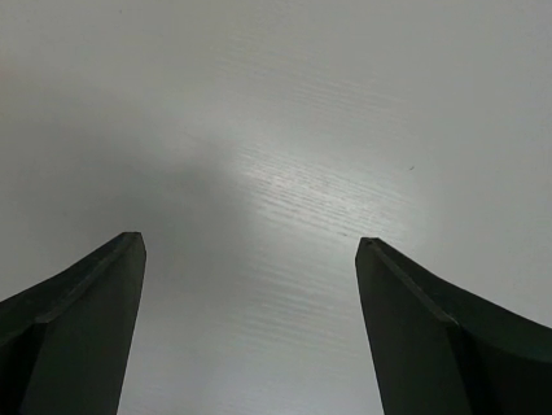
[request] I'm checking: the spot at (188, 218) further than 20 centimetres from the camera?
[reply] yep
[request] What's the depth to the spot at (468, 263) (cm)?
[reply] roughly 35.3 centimetres
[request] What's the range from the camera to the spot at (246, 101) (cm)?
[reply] roughly 32.7 centimetres
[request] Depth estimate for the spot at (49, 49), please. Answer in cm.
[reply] roughly 30.9 centimetres
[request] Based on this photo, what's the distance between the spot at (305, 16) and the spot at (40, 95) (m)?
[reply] roughly 0.177 metres
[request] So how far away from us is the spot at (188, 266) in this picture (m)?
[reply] roughly 0.328 metres
